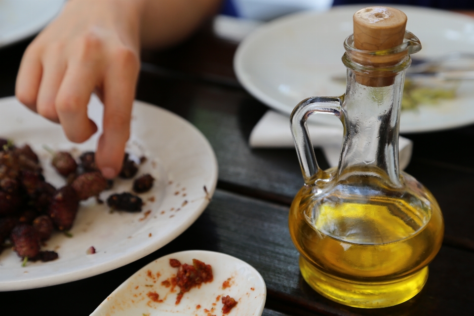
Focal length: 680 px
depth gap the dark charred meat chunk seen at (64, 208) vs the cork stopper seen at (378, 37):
11.1 centimetres.
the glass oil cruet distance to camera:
36.9 centimetres.
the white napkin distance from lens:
51.1 centimetres.
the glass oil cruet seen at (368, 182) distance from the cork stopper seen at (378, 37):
8.3 centimetres.
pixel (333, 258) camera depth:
36.6 centimetres.
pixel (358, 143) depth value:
36.3 centimetres.
